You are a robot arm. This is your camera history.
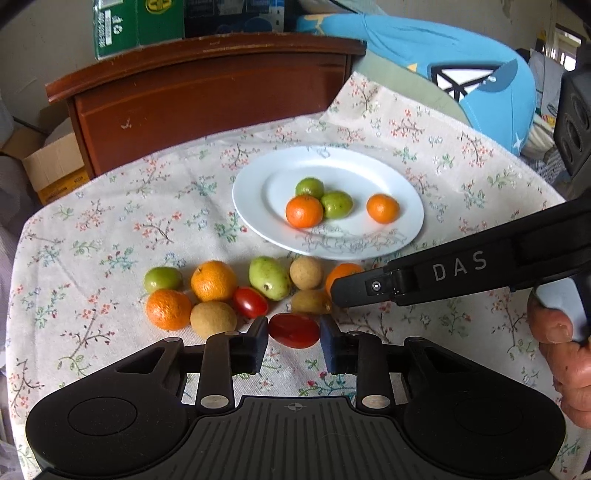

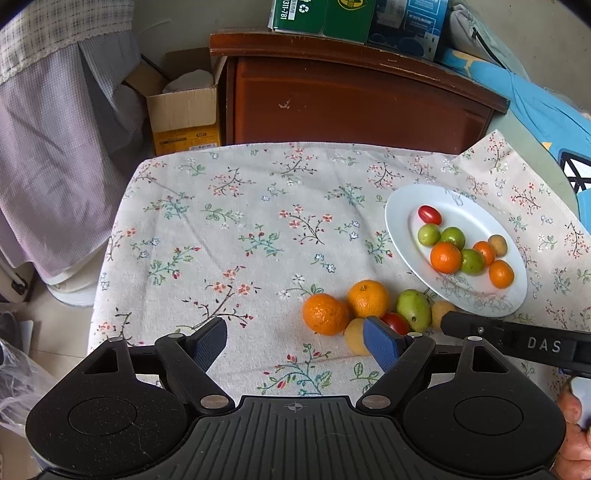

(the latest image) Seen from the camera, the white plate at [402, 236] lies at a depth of 10 inches.
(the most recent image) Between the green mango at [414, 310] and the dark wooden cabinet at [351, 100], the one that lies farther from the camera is the dark wooden cabinet.
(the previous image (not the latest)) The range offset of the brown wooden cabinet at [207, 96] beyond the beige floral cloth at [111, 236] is 3 inches.
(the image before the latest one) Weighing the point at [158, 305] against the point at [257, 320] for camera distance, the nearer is the point at [257, 320].
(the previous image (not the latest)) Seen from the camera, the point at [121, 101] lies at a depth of 10 inches.
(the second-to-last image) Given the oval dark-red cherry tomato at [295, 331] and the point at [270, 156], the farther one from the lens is the point at [270, 156].
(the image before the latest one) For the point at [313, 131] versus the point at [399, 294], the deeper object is the point at [313, 131].
